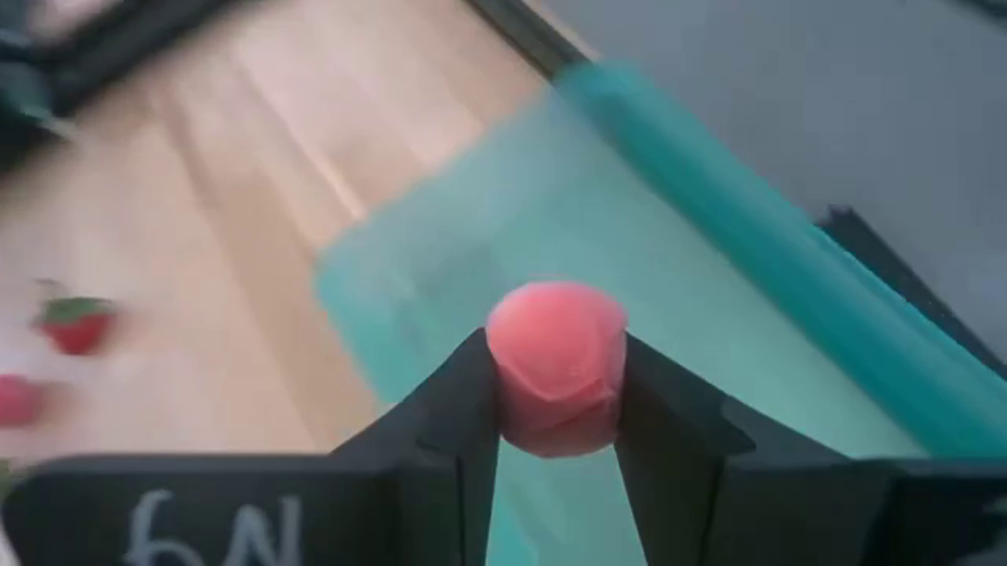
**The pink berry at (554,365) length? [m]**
Estimated 0.032 metres.

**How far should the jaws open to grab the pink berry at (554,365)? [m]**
I'd put it at 0.023 metres.

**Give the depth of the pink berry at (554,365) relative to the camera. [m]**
The depth is 0.088 metres.

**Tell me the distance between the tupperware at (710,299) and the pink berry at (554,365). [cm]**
My estimate is 20.2 centimetres.

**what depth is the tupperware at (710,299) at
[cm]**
That's 26.4 centimetres.

